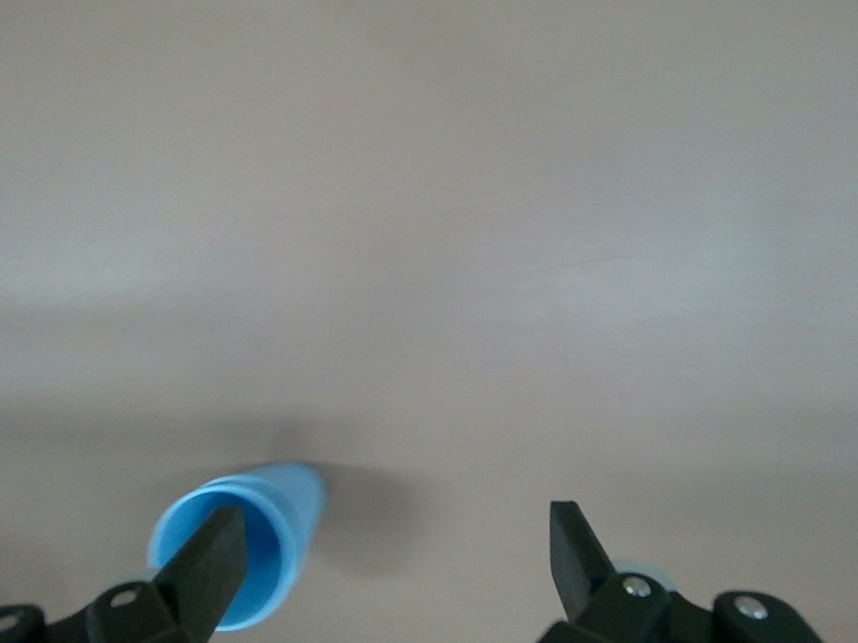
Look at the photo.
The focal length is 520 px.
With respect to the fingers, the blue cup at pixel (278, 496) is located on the left.
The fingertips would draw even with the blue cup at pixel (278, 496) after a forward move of 15.4 cm.
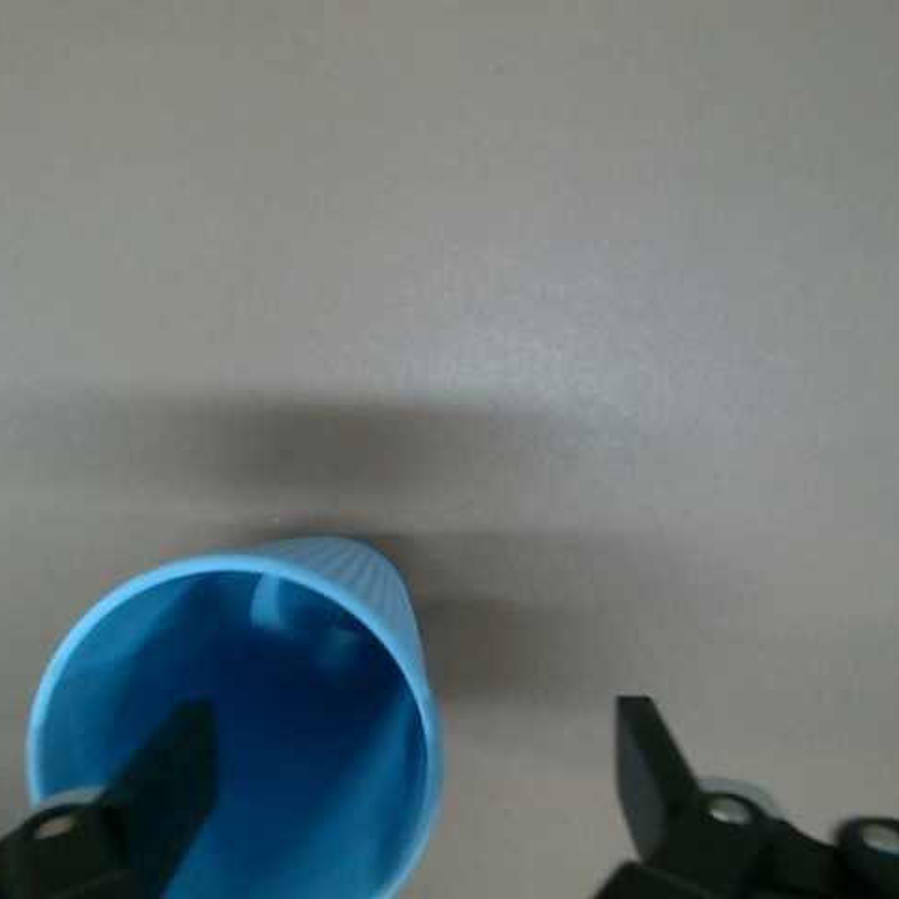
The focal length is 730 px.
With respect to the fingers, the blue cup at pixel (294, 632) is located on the left.
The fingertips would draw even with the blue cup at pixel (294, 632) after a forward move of 8.4 cm.
